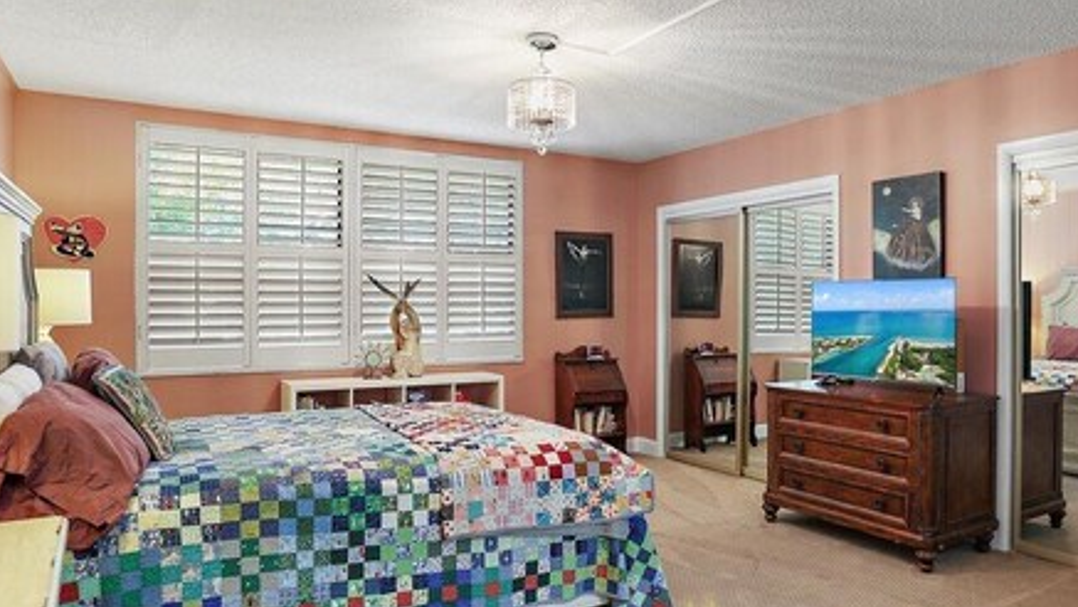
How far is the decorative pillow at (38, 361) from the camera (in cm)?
293.2
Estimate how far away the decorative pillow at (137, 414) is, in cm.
268.9
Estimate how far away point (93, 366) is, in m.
2.947
